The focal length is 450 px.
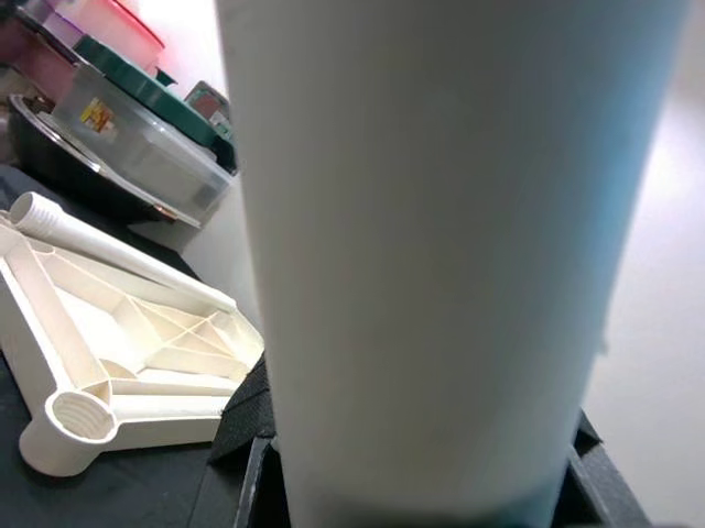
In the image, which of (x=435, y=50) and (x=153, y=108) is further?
(x=153, y=108)

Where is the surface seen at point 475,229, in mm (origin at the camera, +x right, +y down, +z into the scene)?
(13, -4, 47)

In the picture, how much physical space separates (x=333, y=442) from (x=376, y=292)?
2.5 cm

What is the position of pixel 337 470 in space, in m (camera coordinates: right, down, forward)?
(-0.003, 0.029, 0.063)

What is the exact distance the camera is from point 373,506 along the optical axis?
0.064 metres

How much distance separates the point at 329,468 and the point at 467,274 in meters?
0.036

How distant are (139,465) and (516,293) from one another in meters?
0.431

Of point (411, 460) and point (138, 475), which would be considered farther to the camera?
point (138, 475)

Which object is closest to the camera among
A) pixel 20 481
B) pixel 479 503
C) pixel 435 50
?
pixel 435 50

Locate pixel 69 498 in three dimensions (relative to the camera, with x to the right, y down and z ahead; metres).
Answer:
(-0.202, 0.166, 0.315)

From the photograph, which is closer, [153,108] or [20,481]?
[20,481]

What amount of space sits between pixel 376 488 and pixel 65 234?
0.627m

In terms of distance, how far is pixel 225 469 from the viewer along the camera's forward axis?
70 millimetres

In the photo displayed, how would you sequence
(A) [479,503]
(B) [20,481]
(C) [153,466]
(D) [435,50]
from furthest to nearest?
(C) [153,466] → (B) [20,481] → (A) [479,503] → (D) [435,50]

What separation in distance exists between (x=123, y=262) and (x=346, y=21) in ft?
2.271

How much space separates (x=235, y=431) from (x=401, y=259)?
0.148ft

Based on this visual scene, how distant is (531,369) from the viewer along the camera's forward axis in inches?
2.15

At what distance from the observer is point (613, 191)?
4.9cm

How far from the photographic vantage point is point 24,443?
0.321 meters

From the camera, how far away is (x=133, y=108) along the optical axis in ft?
2.839

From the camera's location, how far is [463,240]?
4.7 cm

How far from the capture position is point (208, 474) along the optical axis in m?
0.070

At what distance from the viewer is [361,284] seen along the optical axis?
0.050 meters
